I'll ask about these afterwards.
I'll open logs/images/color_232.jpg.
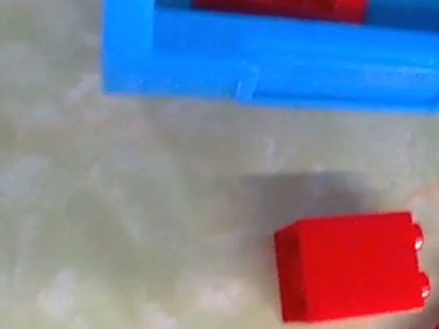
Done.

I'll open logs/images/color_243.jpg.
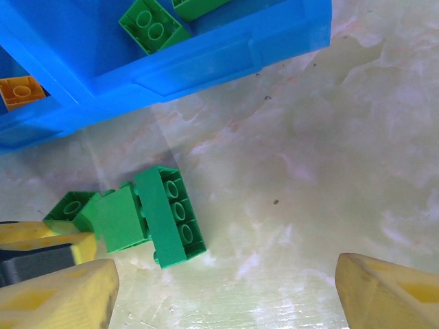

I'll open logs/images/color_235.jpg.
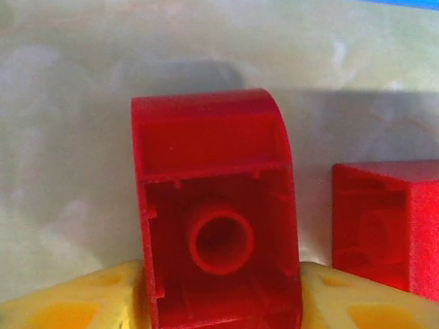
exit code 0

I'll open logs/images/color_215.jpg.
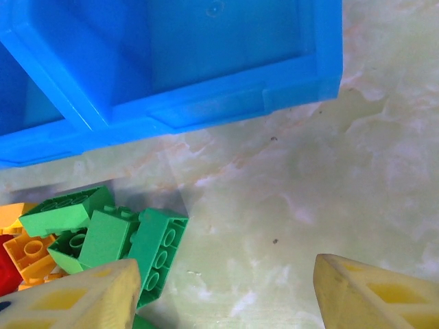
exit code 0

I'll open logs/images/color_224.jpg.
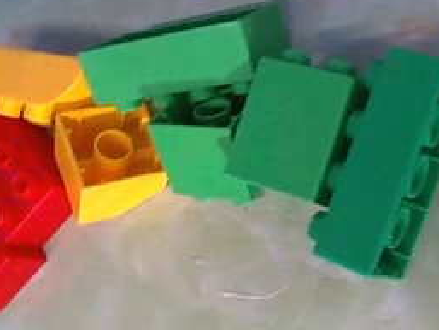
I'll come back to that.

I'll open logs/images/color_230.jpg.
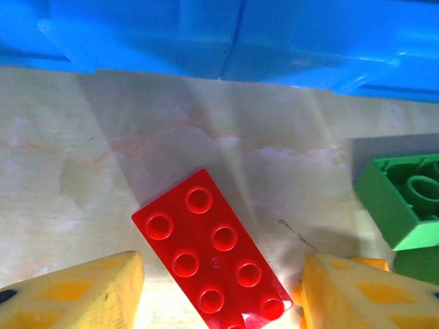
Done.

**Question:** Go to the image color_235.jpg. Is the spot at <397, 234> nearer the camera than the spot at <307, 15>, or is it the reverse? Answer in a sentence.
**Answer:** Weighing the spot at <397, 234> against the spot at <307, 15> for camera distance, the nearer is the spot at <397, 234>.

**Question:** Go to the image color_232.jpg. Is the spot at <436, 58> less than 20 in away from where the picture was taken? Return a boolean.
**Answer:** True

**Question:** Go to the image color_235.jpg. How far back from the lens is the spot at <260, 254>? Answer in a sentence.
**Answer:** The estimated depth of the spot at <260, 254> from the camera is 3.6 in.

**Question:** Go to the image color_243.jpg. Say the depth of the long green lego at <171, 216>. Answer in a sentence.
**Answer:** Relative to the camera, the long green lego at <171, 216> sits at a depth of 6.6 in.

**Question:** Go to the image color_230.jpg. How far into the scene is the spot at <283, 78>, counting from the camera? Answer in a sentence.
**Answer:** Relative to the camera, the spot at <283, 78> sits at a depth of 3.4 in.

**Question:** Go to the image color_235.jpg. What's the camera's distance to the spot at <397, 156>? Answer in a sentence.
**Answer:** The estimated depth of the spot at <397, 156> from the camera is 4.4 in.

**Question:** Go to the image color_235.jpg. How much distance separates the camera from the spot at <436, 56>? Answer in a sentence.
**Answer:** From where the picture was taken, the spot at <436, 56> is about 4.3 in away.

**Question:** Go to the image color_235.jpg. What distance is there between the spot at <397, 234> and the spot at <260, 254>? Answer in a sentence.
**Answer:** The estimated distance from the spot at <260, 254> to the spot at <397, 234> is 1.2 in.

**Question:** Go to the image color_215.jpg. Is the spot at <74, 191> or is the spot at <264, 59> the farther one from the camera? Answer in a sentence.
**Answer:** Looking at the spot at <74, 191> and the spot at <264, 59>, the one further back is the spot at <74, 191>.

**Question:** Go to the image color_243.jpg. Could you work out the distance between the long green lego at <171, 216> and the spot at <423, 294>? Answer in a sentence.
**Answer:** distance from the long green lego at <171, 216> to the spot at <423, 294> is roughly 5.1 in

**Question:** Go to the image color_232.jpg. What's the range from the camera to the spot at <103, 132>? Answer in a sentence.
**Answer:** From the lens, the spot at <103, 132> is about 8.9 in away.

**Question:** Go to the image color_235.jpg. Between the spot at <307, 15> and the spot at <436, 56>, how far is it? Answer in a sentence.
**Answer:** Taking depth into account, the spot at <436, 56> and the spot at <307, 15> are 1.6 in apart.

